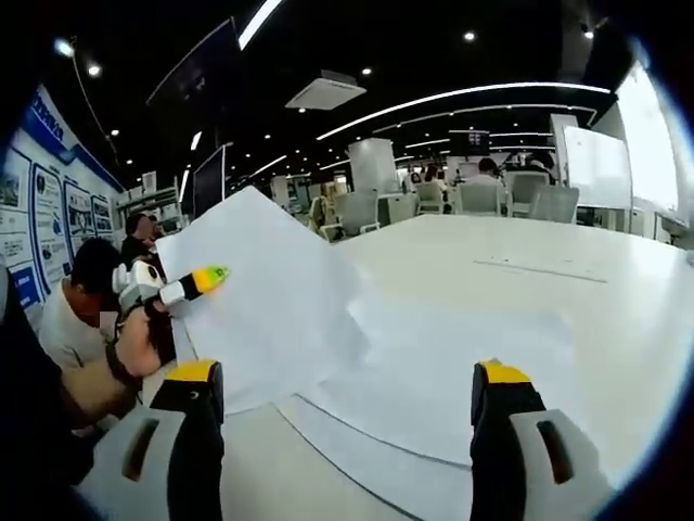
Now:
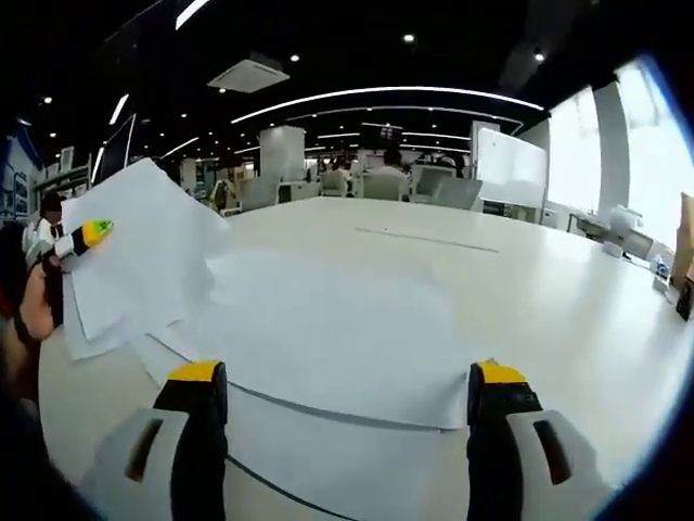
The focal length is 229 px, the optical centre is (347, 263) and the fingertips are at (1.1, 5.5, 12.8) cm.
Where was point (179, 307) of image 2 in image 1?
[326, 365]
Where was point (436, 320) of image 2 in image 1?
[562, 369]
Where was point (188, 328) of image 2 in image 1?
[340, 389]
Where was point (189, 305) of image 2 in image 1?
[338, 364]
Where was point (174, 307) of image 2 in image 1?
[321, 366]
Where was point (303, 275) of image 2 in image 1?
[441, 322]
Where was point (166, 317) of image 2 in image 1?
[312, 376]
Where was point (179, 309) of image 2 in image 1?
[326, 368]
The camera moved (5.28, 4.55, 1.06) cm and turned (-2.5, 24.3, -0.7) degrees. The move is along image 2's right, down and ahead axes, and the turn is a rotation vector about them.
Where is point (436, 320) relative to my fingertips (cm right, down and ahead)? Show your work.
Same point in image 1: (562, 369)
Lens distortion: too large to triangulate
Depth ≈ 18.3 cm
Right of the camera ≈ 7.7 cm
Down from the camera ≈ 5.0 cm
Offset = (right, down, depth) - fingertips = (7.7, 5.0, 18.3) - (1.1, 5.5, 12.8) = (6.6, -0.5, 5.5) cm
If I closed now, would that point be between the fingertips? no
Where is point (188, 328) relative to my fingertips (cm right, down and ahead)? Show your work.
Same point in image 1: (340, 389)
Lens distortion: large, but it mostly cancels out here
Corrected for the turn = (340, 389) rotated by (2.5, -24.3, 0.7) degrees = (235, 389)
Shift in y = 389 - 328 = 61 px
Pixels from centre = 389 - 263 = 126 px
Depth = (focal length × move down - pixels from centre × move ahead) / shift = (229 × 4.55 - 126 × 1.06) / 61 = (1041.95 - 133.56) / 61 = 908.39 / 61 = 14.9 cm
Right of the camera ≈ -13.1 cm
Down from the camera ≈ 5.4 cm
Offset = (right, down, depth) - fingertips = (-13.1, 5.4, 14.9) - (1.1, 5.5, 12.8) = (-14.2, -0.1, 2.1) cm
If I closed now, would that point be between the fingertips? no
